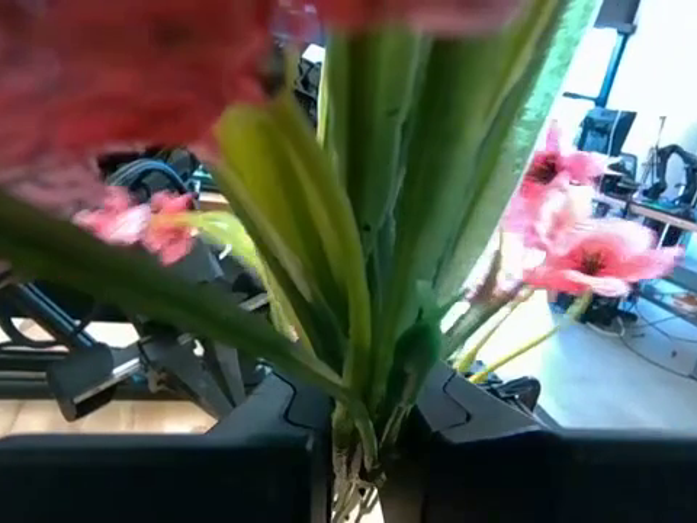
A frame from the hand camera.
depth from camera for the surface at (664, 39)
(Unit: feet) -> 13.0 ft.
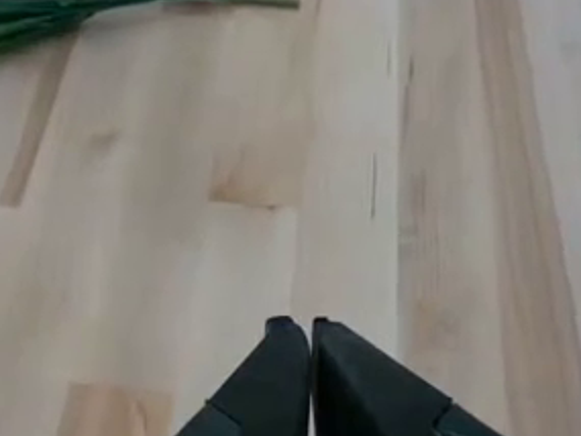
depth from camera for the surface at (145, 308)
(Unit: feet) -> 0.9 ft.
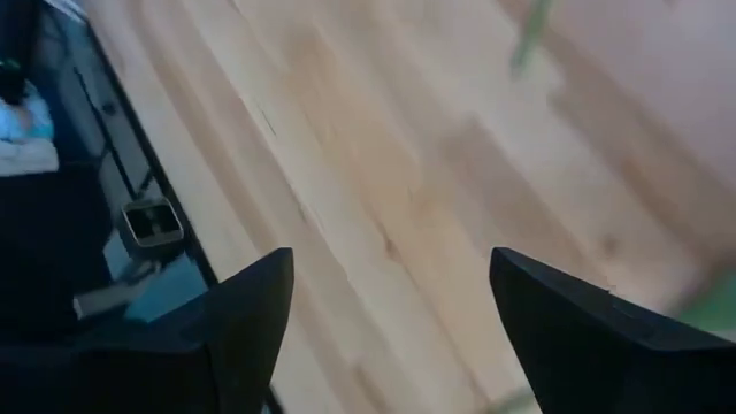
depth from camera for the surface at (574, 114)
(Unit: feet) -> 0.6 ft.
